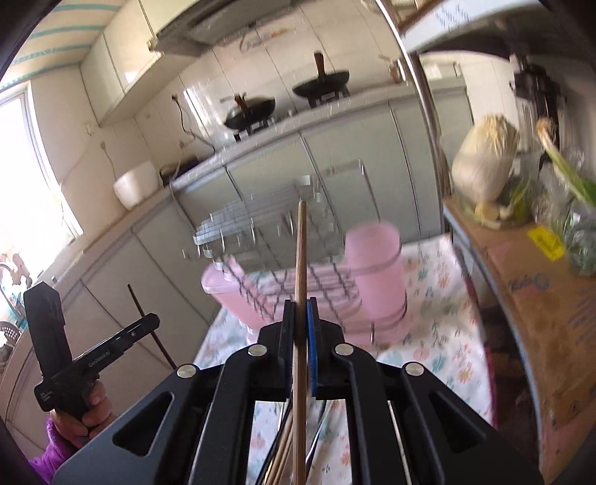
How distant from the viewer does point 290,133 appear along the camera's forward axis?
0.883m

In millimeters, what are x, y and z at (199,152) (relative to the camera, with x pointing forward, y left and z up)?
(1545, 765, 721)

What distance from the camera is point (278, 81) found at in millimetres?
1189

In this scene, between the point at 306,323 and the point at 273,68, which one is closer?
the point at 306,323

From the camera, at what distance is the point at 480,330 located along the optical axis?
0.721 ft

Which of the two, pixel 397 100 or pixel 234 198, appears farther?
pixel 234 198

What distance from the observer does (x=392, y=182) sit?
0.936 meters

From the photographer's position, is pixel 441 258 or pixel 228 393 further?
pixel 441 258

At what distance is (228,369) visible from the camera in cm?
6.7

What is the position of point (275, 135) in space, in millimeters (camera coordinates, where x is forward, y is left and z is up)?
(889, 101, 467)

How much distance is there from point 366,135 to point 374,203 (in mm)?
316

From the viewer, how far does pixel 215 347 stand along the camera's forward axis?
0.417 meters

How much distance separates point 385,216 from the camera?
1038 mm

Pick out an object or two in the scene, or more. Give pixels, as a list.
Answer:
- light wooden chopstick [301, 254]
- cardboard box [539, 299]

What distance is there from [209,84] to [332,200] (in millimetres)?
1230

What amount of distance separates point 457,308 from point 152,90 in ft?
6.686

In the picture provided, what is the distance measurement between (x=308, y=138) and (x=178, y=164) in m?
0.890

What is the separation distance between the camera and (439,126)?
1.242ft
